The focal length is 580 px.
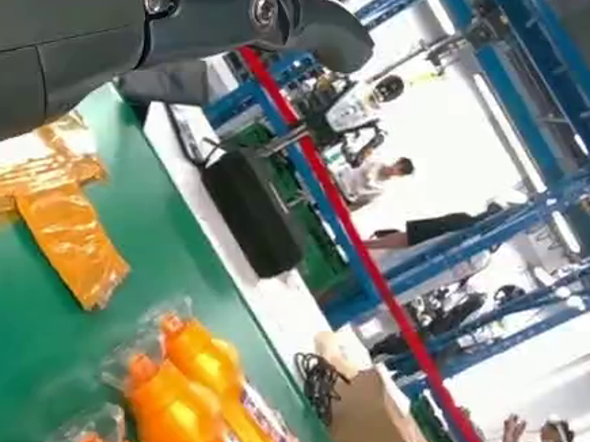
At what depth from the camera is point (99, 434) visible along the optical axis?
0.371 m

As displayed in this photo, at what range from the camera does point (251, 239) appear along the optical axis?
1.092 m

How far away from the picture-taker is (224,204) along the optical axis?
3.591 ft

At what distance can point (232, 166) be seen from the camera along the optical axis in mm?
1088
